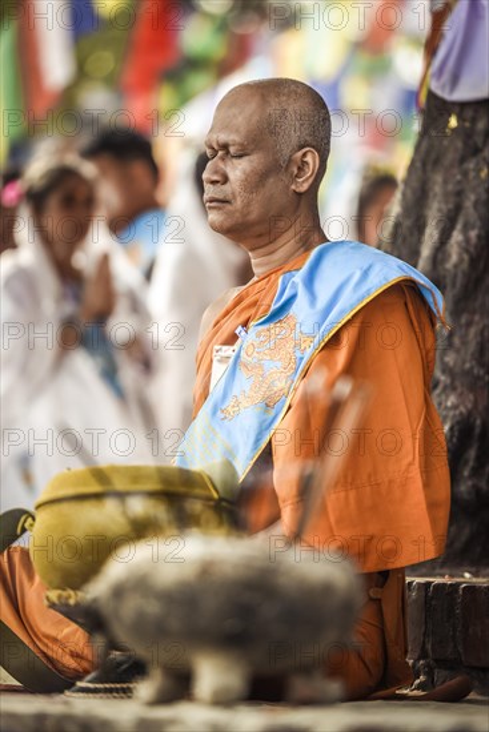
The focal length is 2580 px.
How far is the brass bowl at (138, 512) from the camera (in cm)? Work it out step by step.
Edges: (35, 572), (229, 499)
True size: about 39.3 cm
Size in pixels = sqrt((229 - 35)^2 + (572 - 499)^2) = 207 px
Depth = focal length * true size / size in pixels = 2580 * 39.3 / 207 = 489.8 cm
